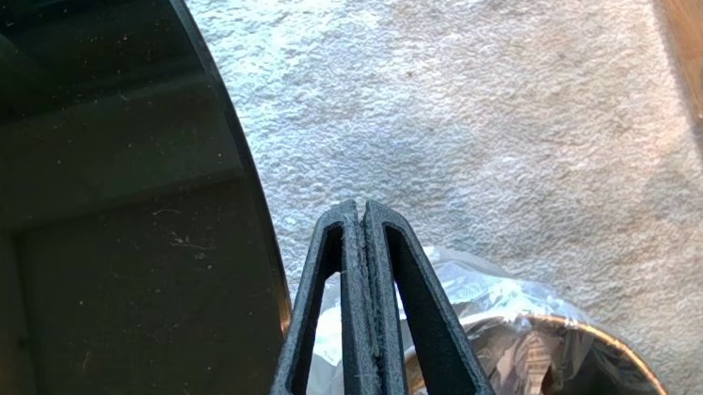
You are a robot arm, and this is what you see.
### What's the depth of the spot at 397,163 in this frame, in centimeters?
It's about 69.0 centimeters away.

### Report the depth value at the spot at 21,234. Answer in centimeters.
It's roughly 25.8 centimeters from the lens.

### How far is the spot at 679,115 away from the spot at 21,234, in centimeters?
Looks like 66.8 centimeters.

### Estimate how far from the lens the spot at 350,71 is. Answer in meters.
About 0.713 meters.

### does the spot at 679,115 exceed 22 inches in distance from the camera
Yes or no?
yes

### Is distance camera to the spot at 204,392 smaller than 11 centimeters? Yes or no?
no

